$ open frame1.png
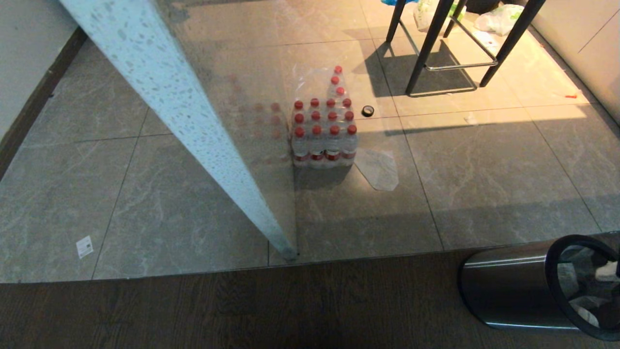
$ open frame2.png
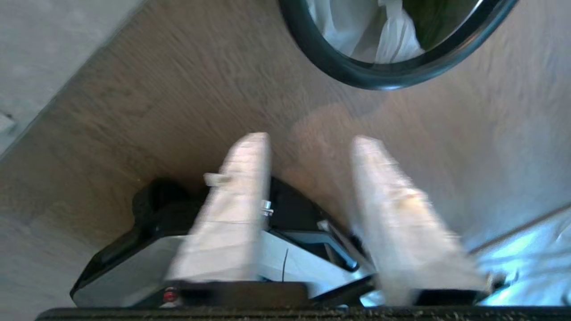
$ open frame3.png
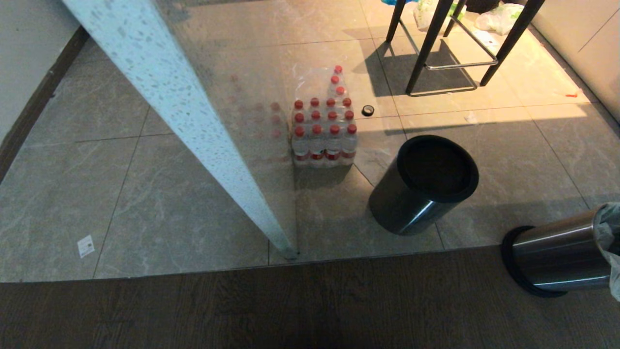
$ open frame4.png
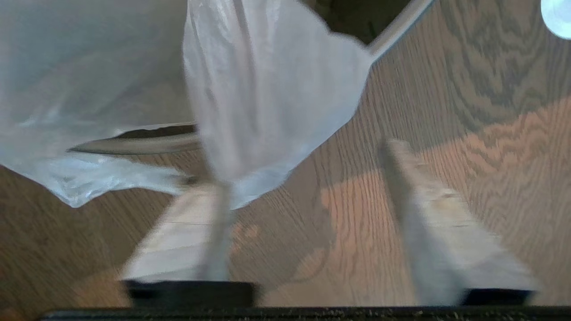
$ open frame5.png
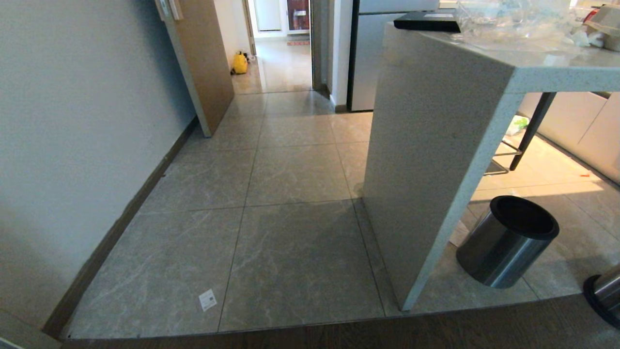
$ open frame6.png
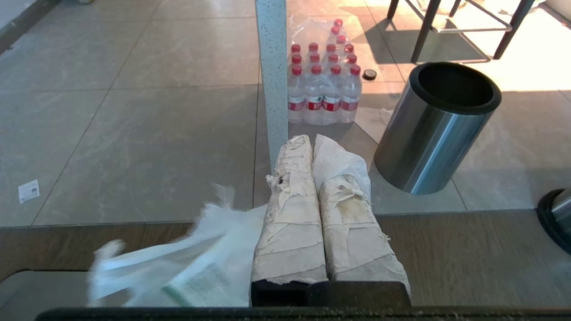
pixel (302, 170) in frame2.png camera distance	0.734 metres
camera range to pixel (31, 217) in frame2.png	0.705 metres
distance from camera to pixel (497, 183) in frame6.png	0.893 metres
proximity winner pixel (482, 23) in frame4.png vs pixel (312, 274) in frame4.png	Pixel (482, 23) in frame4.png
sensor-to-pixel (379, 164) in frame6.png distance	0.903 metres
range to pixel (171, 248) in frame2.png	0.485 metres
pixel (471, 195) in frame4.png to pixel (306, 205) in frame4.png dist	0.324 metres
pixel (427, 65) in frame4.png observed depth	0.429 metres
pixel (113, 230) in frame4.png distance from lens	0.451 metres
